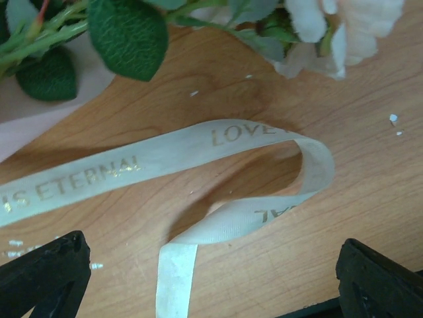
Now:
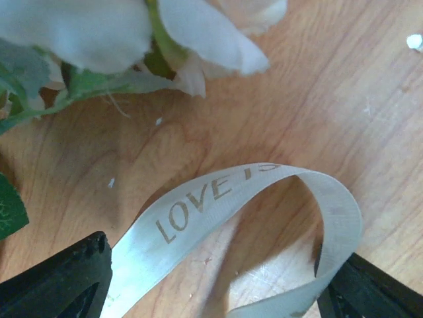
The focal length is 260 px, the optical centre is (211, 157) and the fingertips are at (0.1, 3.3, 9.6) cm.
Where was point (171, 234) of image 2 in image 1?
[220, 141]
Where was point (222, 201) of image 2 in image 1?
[266, 136]
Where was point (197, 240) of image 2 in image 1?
[236, 150]
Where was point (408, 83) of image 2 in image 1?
[380, 135]
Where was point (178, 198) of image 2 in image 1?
[237, 124]
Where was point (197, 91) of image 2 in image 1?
[287, 74]
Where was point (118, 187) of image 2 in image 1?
[196, 98]
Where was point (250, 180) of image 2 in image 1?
[287, 133]
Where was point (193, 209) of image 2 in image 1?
[246, 132]
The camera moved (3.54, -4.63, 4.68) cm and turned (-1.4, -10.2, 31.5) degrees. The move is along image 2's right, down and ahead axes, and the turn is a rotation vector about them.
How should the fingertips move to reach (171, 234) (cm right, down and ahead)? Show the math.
Same point in image 1: (220, 141)
Lens distortion: small
Corrected for the turn = (220, 141) rotated by (1.4, 10.2, -31.5) degrees = (253, 120)
Parallax in y = 120 - 234 = -114 px
Pixels from centre = 120 - 157 = -37 px
Depth = (focal length * move down - pixels from centre * move ahead) / parallax = (260 * (-4.63) - (-37) * 4.68) / (-114) = (-1203.8 - (-173.16)) / (-114) = -1030.64 / (-114) = 9.0 cm
Right of the camera = (x - centre x) * depth / focal length = (171 - 211) * 9.0 / 260 = -1.4 cm
Down from the camera = (y - centre y) * depth / focal length = (234 - 157) * 9.0 / 260 = 2.7 cm
Offset = (right, down, depth) - fingertips = (-1.4, 2.7, 9.0) - (0.1, 3.3, 9.6) = (-1.5, -0.6, -0.6) cm
Would closing now pinch that exact spot? yes
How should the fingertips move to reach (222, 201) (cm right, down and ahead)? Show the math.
Same point in image 1: (266, 136)
Lens distortion: small
Corrected for the turn = (266, 136) rotated by (1.4, 10.2, -31.5) degrees = (292, 89)
Parallax in y = 89 - 201 = -112 px
Pixels from centre = 89 - 157 = -68 px
Depth = (focal length * move down - pixels from centre * move ahead) / parallax = (260 * (-4.63) - (-68) * 4.68) / (-112) = (-1203.8 - (-318.24)) / (-112) = -885.56 / (-112) = 7.9 cm
Right of the camera = (x - centre x) * depth / focal length = (222 - 211) * 7.9 / 260 = 0.3 cm
Down from the camera = (y - centre y) * depth / focal length = (201 - 157) * 7.9 / 260 = 1.3 cm
Offset = (right, down, depth) - fingertips = (0.3, 1.3, 7.9) - (0.1, 3.3, 9.6) = (0.2, -2.0, -1.7) cm
Would closing now pinch that exact spot? no
